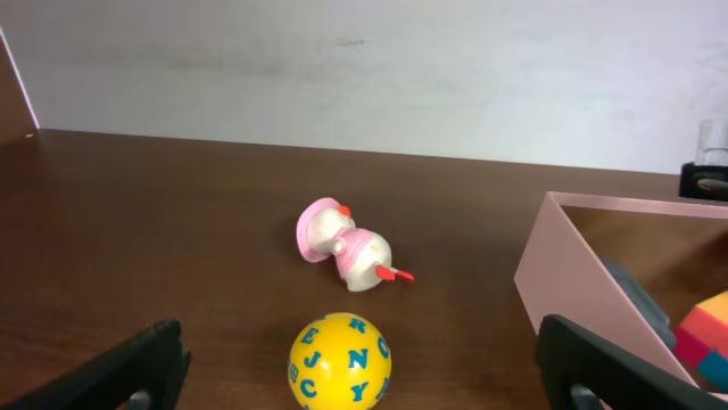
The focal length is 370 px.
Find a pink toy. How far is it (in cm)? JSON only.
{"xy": [330, 235], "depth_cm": 35.0}
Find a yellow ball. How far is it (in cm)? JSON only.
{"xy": [339, 363], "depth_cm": 22.2}
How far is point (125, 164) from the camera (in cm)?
52.0
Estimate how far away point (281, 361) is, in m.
0.28
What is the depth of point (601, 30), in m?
0.53
